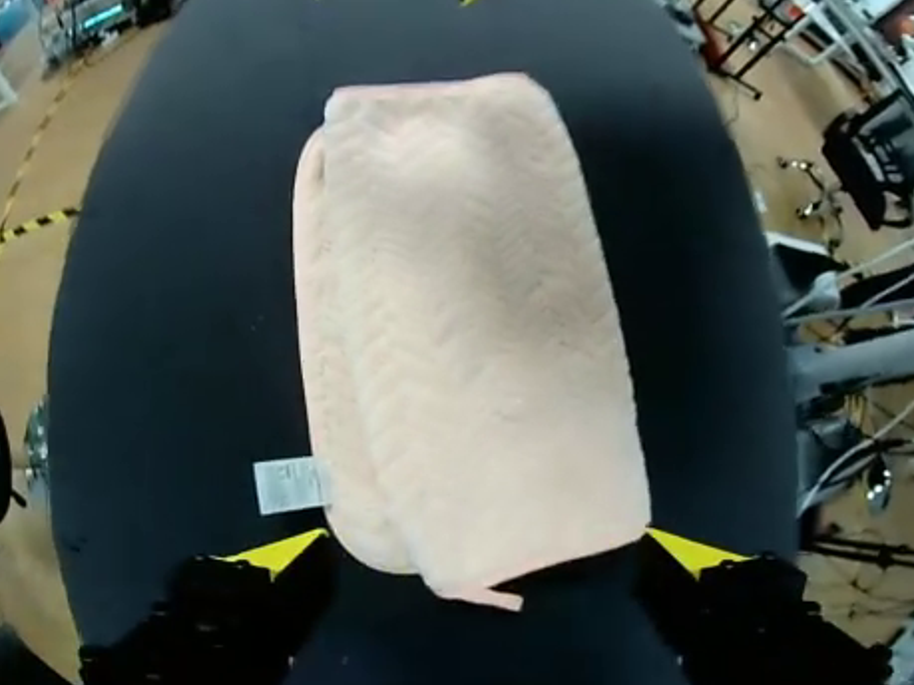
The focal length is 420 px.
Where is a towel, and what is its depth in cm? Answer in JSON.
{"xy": [468, 391], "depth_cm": 23.7}
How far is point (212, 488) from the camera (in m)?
0.224
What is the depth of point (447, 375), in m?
0.237
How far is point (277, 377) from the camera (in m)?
0.243
